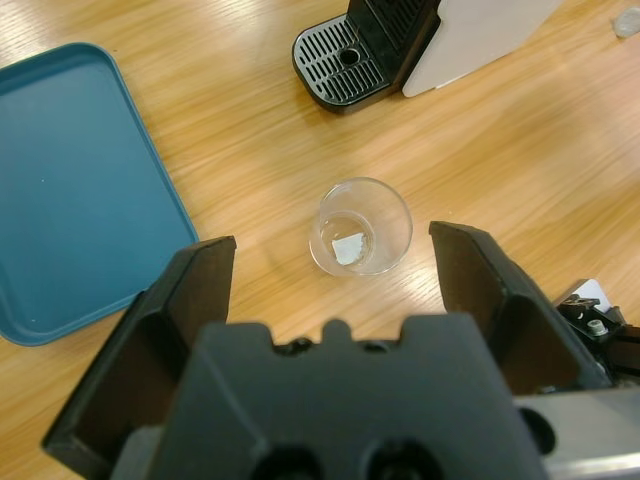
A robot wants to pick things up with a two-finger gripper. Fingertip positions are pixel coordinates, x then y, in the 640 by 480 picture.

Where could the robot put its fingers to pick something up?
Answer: [[341, 169], [388, 226]]

